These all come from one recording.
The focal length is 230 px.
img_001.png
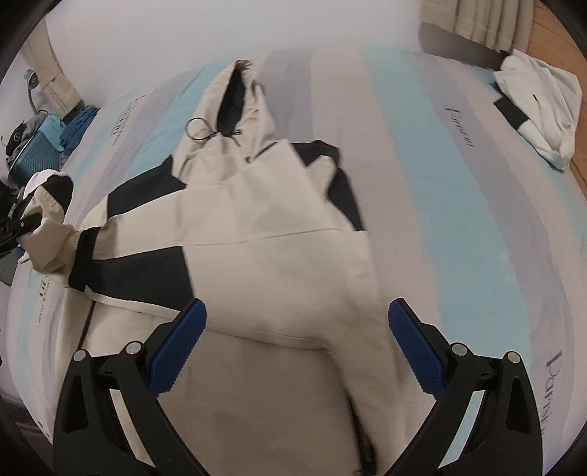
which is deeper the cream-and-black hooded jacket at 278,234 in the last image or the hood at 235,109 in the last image hood
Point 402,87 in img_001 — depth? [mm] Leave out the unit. 420
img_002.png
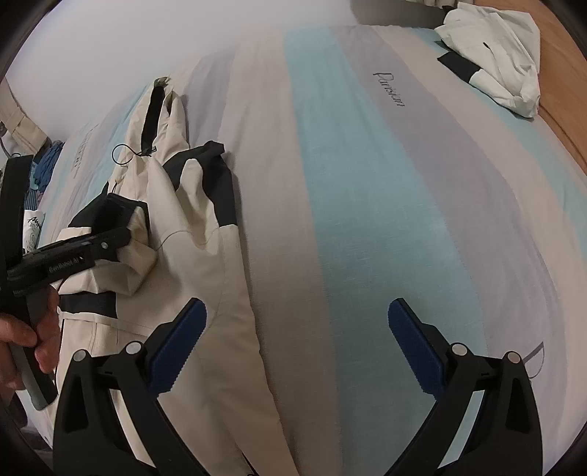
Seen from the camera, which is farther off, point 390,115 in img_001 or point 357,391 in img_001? point 390,115 in img_001
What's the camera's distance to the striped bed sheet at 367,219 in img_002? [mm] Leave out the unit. 237
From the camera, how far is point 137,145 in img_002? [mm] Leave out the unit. 342
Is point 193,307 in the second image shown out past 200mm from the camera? No.
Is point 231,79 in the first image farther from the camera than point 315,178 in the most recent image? Yes.
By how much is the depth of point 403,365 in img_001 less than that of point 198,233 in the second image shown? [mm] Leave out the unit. 33
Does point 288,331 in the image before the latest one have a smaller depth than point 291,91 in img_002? Yes.
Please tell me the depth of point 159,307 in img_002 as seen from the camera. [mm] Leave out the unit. 198
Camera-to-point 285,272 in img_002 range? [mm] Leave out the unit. 220
